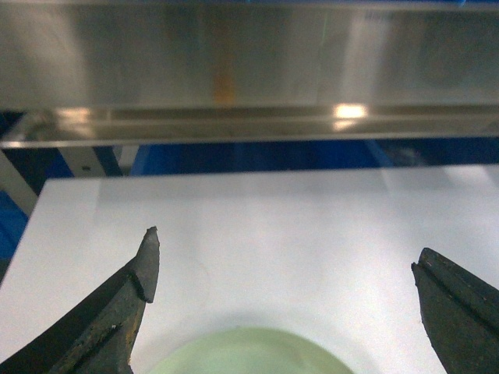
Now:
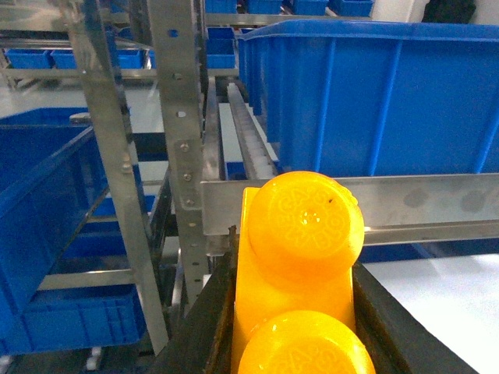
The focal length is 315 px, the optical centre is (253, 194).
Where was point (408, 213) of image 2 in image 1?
[327, 82]
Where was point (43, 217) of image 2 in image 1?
out of view
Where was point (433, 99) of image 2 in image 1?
out of view
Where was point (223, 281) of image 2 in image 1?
on the gripper
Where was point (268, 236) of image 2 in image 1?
out of view
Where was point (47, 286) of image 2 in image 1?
out of view
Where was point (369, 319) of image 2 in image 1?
on the gripper
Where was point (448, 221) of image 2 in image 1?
[399, 103]
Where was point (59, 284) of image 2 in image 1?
out of view
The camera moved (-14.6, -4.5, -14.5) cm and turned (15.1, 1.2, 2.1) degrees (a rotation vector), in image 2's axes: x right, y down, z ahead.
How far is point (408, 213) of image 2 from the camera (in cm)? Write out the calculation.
Match in image 1: (327, 82)
Lens distortion: small
With the camera's turn undone = (327, 82) rotated by (-15.1, -1.2, -2.1) degrees = (314, 167)
Disparity in x = 314 - 408 = -94 px
Pixels from centre = 314 - 253 = 61 px
Depth = (focal length * move right - pixels from centre * move ahead) / disparity = (315 * (-14.6) - 61 * (-14.5)) / (-94) = (-4599 - (-884.5)) / (-94) = -3714.5 / (-94) = 39.5 cm
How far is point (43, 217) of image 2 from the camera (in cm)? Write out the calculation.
Match in image 1: out of view, so can't triangulate
Depth by eye: about 50.0 cm
